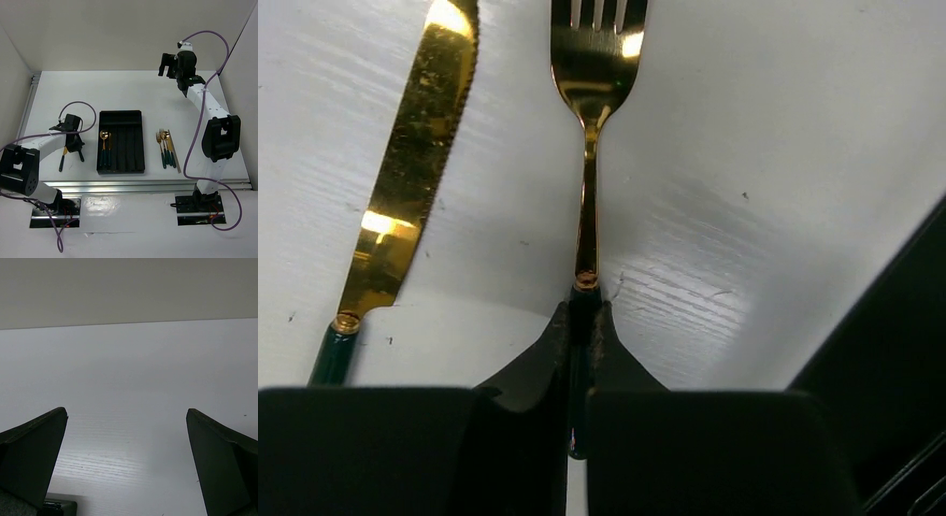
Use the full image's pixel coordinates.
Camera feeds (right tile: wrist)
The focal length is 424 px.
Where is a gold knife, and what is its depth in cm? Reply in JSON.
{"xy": [408, 182], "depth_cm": 12.3}
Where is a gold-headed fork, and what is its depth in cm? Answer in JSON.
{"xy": [594, 64], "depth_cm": 11.2}
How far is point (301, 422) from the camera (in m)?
0.032
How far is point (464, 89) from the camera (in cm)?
11.2
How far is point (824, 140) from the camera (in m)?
0.129
